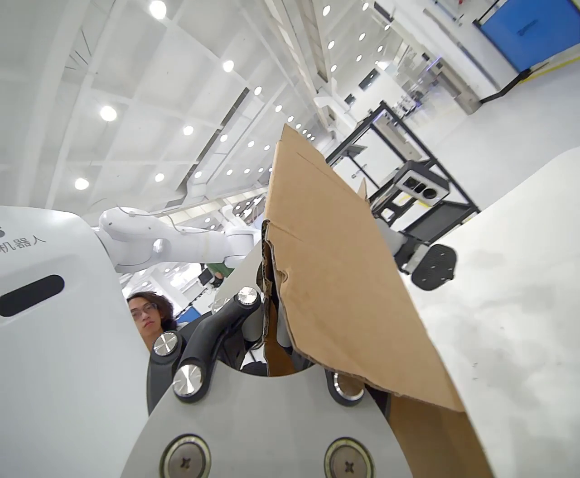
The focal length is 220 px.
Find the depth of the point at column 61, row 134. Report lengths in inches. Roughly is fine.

98 inches

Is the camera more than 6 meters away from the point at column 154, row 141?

No

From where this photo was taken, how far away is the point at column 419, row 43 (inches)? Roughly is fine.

96 inches

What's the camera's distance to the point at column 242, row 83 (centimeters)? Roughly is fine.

401 centimeters

